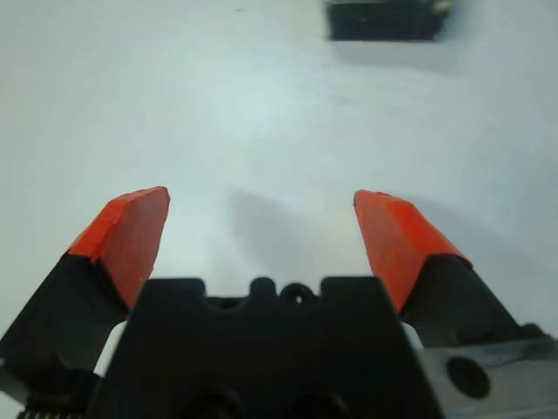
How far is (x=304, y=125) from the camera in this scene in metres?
0.14

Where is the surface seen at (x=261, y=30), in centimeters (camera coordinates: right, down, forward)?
(-0.1, -10.3, 14.2)

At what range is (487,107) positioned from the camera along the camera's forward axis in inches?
4.66

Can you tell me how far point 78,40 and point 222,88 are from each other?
0.10 meters

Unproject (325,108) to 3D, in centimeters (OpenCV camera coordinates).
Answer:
(3.2, -5.8, 13.5)

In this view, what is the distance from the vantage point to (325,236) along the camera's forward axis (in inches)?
5.21

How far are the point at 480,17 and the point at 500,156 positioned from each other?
6.9cm

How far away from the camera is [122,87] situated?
155 millimetres

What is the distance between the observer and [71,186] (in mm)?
161

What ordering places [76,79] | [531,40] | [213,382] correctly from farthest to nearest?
[76,79] → [531,40] → [213,382]

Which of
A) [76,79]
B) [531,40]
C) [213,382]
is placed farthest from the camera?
[76,79]

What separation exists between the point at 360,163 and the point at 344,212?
0.083 feet

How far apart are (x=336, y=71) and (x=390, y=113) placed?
3.5 cm

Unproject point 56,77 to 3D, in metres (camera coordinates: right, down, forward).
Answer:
(-0.132, -0.091, 0.165)

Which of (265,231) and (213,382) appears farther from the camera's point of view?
(265,231)

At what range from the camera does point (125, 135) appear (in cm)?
15.4

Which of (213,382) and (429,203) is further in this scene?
(429,203)

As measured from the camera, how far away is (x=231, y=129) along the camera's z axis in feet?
0.48

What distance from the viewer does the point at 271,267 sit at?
137 millimetres

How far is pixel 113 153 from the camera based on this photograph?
6.12 inches

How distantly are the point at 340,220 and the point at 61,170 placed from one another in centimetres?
17.0

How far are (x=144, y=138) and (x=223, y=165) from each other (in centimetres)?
5.1

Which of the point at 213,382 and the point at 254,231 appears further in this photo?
the point at 254,231
